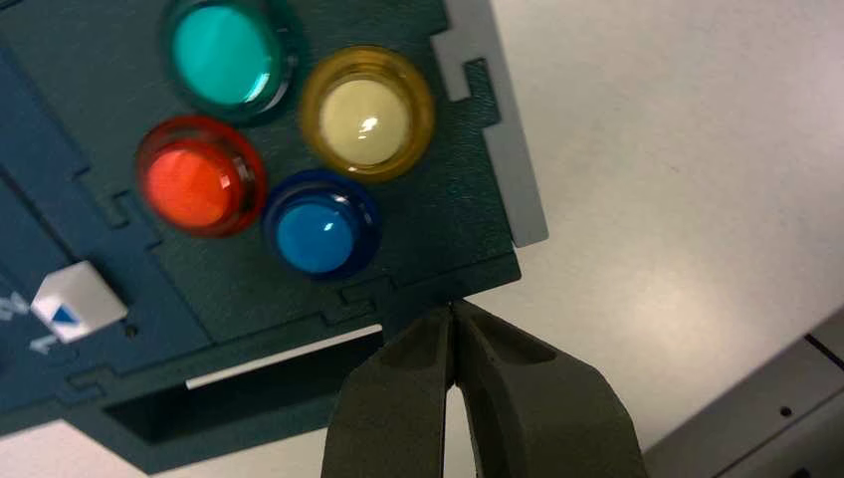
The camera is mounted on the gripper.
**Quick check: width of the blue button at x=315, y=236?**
1.8 cm wide.

